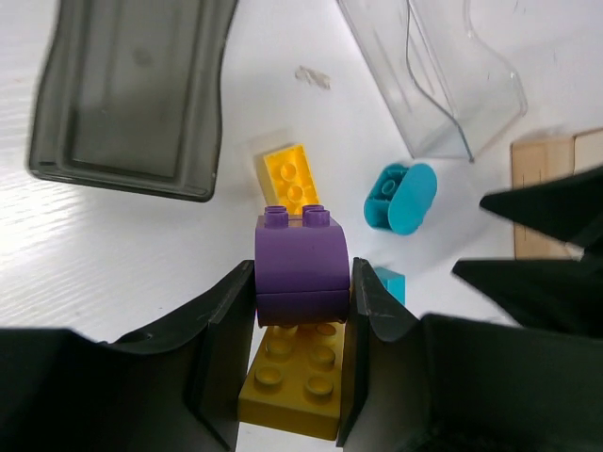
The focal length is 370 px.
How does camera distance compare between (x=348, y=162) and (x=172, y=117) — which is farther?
(x=348, y=162)

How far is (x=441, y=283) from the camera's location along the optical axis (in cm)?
37.5

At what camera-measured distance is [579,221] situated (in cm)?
25.3

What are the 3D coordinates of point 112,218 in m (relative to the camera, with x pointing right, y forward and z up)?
(-0.117, 0.227, 0.007)

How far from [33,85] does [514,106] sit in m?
0.426

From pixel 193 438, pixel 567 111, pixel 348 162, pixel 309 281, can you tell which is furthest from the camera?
pixel 567 111

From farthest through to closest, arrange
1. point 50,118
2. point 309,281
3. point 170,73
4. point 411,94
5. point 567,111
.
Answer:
point 567,111
point 411,94
point 170,73
point 50,118
point 309,281

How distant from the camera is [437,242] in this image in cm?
36.4

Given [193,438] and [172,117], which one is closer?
[193,438]

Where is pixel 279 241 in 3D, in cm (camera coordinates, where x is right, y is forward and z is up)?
(-0.8, 12.9, -0.4)

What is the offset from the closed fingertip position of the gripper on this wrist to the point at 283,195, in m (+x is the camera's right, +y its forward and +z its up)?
(-0.007, 0.108, 0.040)

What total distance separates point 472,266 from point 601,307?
65 millimetres

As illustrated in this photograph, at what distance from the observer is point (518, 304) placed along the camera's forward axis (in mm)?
217

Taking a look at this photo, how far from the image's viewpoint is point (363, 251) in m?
0.322

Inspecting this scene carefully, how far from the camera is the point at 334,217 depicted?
303 mm

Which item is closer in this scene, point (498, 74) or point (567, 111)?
point (498, 74)

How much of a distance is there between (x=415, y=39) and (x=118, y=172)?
0.266 m

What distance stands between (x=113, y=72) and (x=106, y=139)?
0.040m

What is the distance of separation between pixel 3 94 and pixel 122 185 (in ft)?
0.241

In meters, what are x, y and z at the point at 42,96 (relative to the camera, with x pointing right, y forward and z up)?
(-0.143, 0.202, 0.074)

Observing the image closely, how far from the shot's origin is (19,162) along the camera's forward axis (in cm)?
20.2

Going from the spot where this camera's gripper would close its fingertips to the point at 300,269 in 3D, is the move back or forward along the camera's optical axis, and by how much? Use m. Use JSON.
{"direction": "back", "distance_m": 0.026}

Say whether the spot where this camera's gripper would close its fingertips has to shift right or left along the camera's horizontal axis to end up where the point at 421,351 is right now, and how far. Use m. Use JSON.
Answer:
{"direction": "right", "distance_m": 0.019}

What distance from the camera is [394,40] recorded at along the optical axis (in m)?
0.308

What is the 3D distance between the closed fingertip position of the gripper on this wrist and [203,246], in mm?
123

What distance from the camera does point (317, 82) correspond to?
0.280 meters

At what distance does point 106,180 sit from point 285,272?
0.512 feet
